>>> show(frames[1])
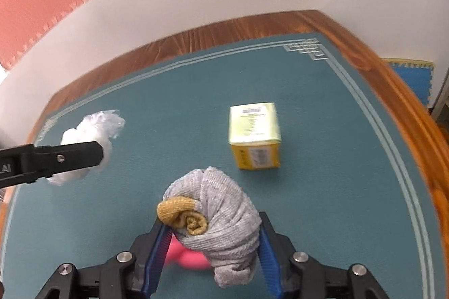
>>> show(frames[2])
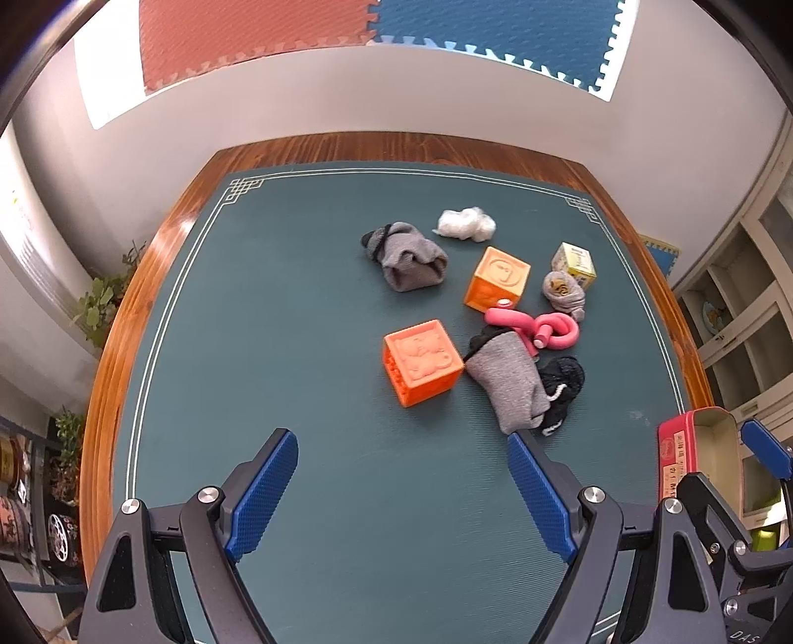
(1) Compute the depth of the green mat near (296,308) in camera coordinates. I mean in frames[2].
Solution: 33.5 centimeters
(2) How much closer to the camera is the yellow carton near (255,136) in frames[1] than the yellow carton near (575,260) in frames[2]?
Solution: 16.4 centimeters
